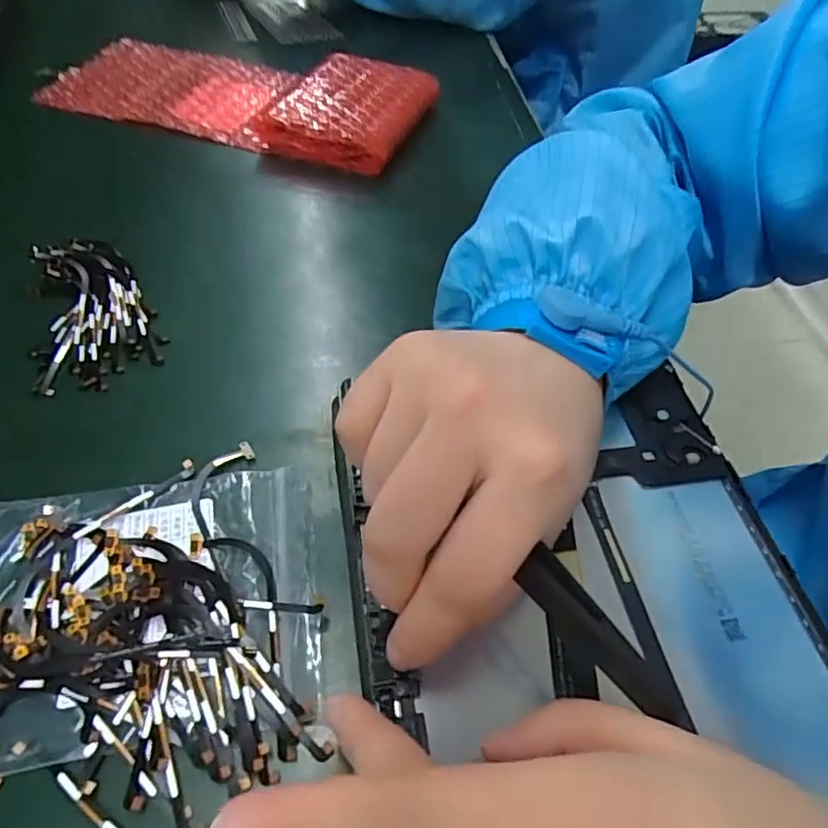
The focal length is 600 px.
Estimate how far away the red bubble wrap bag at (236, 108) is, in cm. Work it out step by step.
Opposite edges: (69, 67), (404, 137)
Actual size ≈ 25.9 cm
Apparent size = √((404 - 69)² + (137 - 67)²) = 342 px
Distance = focal length · actual size / apparent size = 600 · 25.9 / 342 = 45.4 cm
